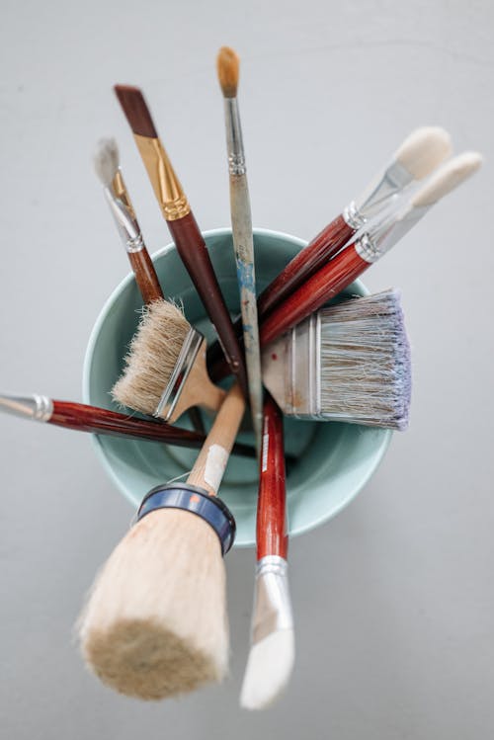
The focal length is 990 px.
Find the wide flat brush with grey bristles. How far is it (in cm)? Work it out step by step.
Location: (344, 364)
Edge pixels: (265, 383), (409, 348)
Size in the image = √((409 − 265)² + (383 − 348)²) = 148 px
Actual size ≈ 6.2 cm
Depth = focal length × actual size / size in the image = 990 × 6.2 / 148 = 41.5 cm
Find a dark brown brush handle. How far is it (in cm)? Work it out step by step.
Location: (129, 426)
Edge pixels: (54, 412), (254, 452)
Size in the image = √((254 − 54)² + (452 − 412)²) = 204 px
Actual size ≈ 8.0 cm
Depth = focal length × actual size / size in the image = 990 × 8.0 / 204 = 38.8 cm
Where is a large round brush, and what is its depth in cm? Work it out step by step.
Location: (168, 584)
Edge pixels: (132, 694), (233, 388)
Size in the image = √((233 − 132)² + (694 − 388)²) = 322 px
Actual size ≈ 11.1 cm
Depth = focal length × actual size / size in the image = 990 × 11.1 / 322 = 34.1 cm
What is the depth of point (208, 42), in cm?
52.6
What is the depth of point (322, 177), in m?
0.522
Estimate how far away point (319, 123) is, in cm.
52.3
